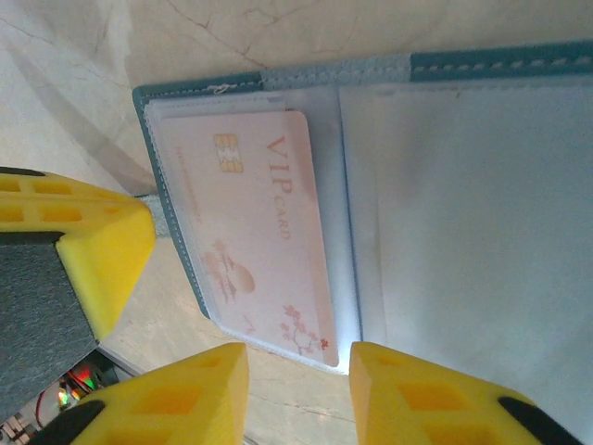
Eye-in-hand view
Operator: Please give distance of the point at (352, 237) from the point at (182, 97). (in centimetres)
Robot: 6.8 centimetres
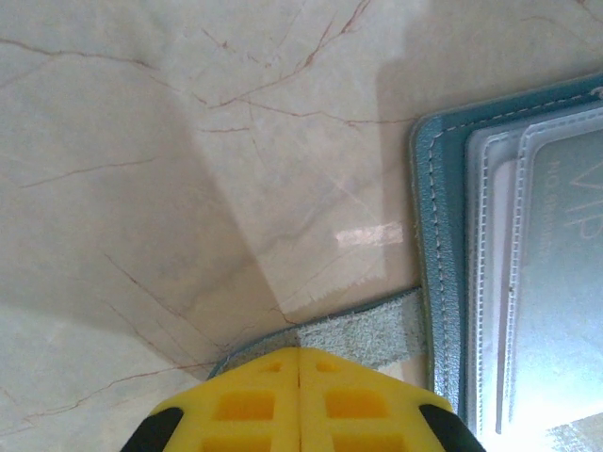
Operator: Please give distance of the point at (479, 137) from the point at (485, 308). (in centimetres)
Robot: 4.2 centimetres
